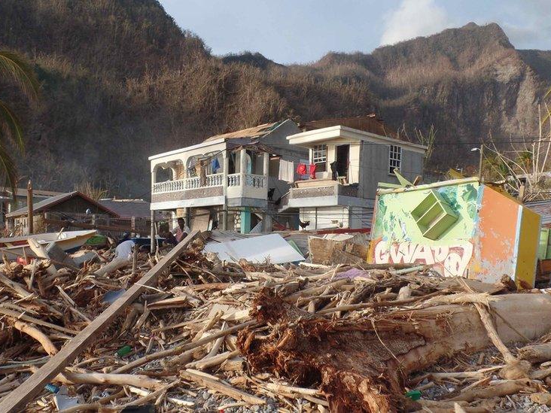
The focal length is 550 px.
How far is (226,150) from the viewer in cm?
2657

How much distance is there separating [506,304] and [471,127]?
73.9 metres

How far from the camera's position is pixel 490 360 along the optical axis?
4547 millimetres

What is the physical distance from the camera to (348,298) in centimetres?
486

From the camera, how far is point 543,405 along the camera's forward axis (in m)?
3.85

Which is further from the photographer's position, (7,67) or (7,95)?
(7,95)

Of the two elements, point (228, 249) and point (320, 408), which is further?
point (228, 249)

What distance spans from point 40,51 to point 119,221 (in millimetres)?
33375

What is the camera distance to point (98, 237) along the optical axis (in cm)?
1454

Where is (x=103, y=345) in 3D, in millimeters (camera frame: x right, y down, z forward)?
(-1675, 1356, 5349)

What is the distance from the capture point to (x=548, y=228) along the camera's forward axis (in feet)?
33.2

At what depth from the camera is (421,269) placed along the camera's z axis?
22.2 feet

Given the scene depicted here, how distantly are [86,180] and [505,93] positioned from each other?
5986 centimetres

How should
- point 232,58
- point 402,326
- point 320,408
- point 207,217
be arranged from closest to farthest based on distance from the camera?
point 320,408 → point 402,326 → point 207,217 → point 232,58

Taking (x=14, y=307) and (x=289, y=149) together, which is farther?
(x=289, y=149)

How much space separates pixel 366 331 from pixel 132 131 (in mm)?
48136

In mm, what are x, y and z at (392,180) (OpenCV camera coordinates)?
(5557, -1252, 26466)

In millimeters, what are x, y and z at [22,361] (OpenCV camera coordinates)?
(-2432, 1493, 5271)

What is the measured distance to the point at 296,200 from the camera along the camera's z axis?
25.1 m

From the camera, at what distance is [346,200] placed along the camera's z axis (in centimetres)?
2398

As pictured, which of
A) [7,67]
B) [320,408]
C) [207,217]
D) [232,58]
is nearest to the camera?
[320,408]

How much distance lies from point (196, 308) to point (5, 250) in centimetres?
603

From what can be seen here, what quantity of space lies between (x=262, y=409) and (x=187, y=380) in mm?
790
